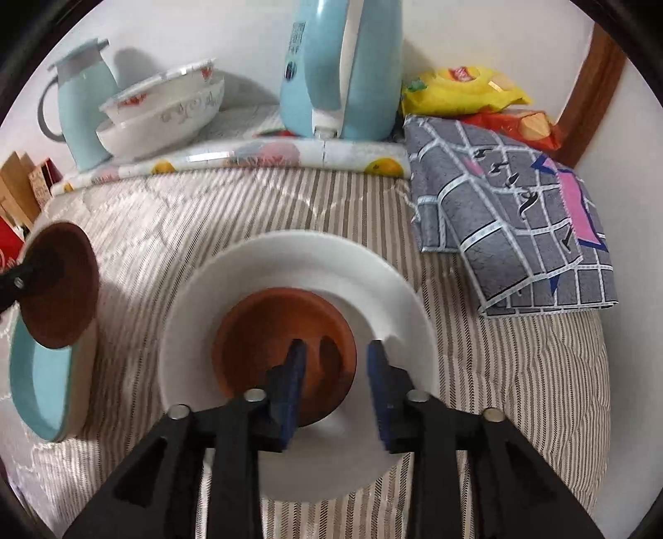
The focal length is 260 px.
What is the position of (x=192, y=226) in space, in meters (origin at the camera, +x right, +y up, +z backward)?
(-0.130, 0.051, -0.199)

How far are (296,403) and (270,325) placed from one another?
0.172ft

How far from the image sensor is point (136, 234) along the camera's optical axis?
0.192 m

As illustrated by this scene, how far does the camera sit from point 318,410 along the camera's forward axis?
0.353 ft

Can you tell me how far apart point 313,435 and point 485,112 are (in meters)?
0.364

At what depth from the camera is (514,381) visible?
0.153 meters

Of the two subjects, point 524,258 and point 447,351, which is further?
point 447,351

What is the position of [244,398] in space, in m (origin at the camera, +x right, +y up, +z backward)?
(-0.031, -0.038, -0.074)

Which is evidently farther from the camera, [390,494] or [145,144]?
[145,144]

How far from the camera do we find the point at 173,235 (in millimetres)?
193

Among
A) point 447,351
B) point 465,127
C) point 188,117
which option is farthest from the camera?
point 188,117

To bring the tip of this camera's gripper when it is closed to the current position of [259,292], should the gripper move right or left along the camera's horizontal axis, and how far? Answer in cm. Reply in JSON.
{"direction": "left", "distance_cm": 4.1}

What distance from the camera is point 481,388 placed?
0.150 meters

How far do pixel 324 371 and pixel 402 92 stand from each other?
0.312m

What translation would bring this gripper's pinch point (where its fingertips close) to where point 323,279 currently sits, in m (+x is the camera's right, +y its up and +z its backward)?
(-0.008, 0.038, -0.005)

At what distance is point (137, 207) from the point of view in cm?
20.9

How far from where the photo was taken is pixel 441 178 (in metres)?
0.168

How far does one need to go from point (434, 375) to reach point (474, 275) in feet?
0.281

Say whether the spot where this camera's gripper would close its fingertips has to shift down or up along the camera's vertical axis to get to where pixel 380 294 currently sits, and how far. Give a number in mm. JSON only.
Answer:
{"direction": "up", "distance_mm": 31}

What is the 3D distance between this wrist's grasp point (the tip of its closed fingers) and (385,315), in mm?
31

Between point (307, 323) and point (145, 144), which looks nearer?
point (307, 323)

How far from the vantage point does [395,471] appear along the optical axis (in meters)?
0.122

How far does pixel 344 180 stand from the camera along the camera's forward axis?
23.5 cm

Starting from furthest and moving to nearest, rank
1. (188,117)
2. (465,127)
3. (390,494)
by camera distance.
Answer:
(188,117) → (465,127) → (390,494)

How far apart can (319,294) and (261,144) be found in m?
0.177

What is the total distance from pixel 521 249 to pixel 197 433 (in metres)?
0.194

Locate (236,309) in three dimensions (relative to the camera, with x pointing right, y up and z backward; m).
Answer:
(-0.051, -0.014, -0.121)
